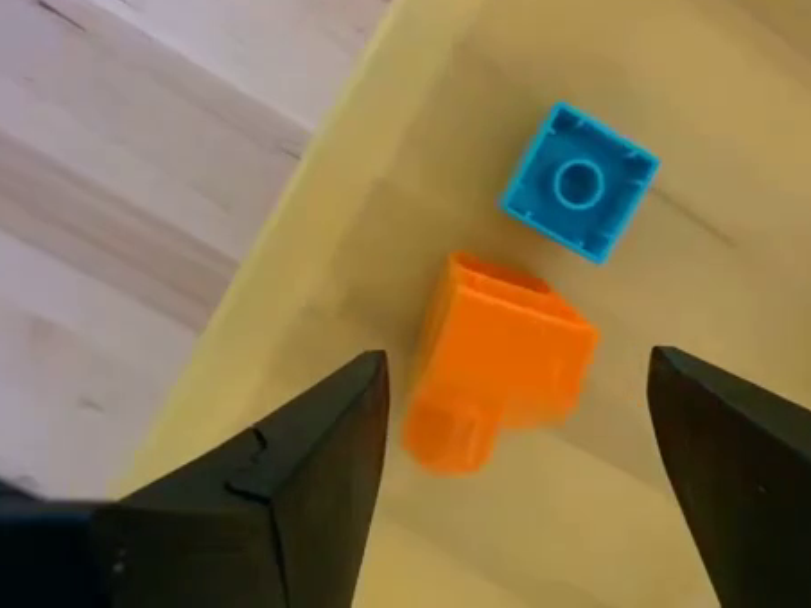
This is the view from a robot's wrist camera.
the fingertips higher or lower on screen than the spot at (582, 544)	Higher.
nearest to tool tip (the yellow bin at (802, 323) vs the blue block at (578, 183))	The blue block.
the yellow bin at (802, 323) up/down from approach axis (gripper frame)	25 mm down.
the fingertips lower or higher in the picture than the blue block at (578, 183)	Lower.
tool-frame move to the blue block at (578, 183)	17 mm right, 25 mm up, 61 mm forward.
